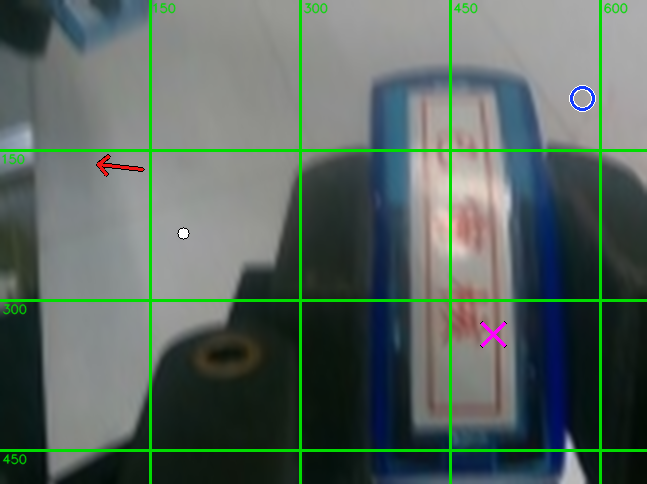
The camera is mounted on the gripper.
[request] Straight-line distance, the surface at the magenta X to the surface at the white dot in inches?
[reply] 9.3
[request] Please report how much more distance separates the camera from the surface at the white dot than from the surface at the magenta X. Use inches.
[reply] 8.9
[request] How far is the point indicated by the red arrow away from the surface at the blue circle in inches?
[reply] 7.6
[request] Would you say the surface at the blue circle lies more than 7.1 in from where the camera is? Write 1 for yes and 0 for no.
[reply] 1
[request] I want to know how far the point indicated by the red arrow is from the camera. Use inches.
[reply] 13.4
